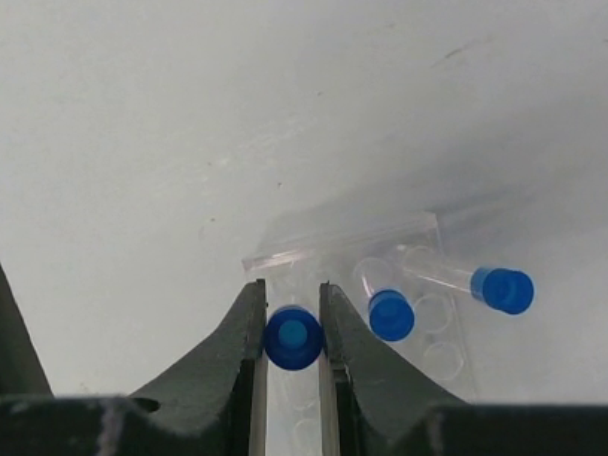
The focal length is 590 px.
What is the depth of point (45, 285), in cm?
26.5
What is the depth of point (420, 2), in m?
0.244
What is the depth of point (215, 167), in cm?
25.5
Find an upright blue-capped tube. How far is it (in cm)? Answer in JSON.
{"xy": [292, 337], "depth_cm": 12.9}
